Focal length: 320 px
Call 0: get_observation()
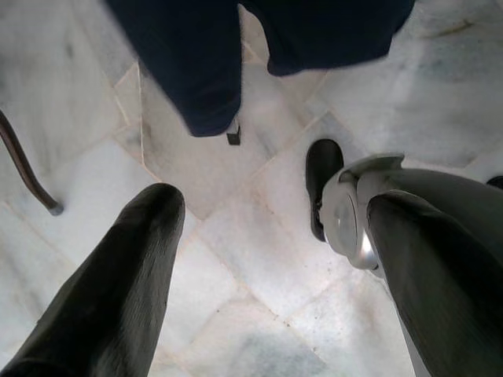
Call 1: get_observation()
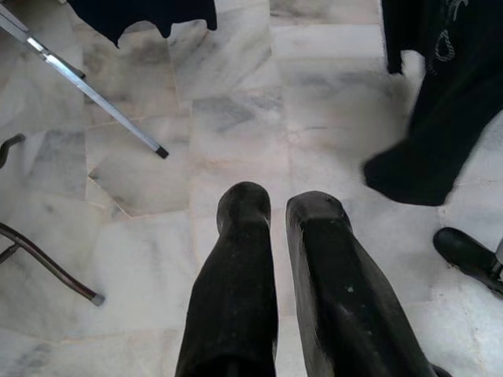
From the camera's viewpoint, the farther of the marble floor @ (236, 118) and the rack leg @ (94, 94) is the marble floor.
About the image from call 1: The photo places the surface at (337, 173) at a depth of 77.4cm.
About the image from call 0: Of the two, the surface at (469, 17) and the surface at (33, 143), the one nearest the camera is the surface at (469, 17).
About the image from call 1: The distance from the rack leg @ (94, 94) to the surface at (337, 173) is 60.8cm.
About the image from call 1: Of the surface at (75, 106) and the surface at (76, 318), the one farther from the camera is the surface at (75, 106).
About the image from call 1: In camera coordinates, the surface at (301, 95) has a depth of 85.9cm.
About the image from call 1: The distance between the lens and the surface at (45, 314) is 80.6cm.
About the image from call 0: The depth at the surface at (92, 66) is 60.5cm.
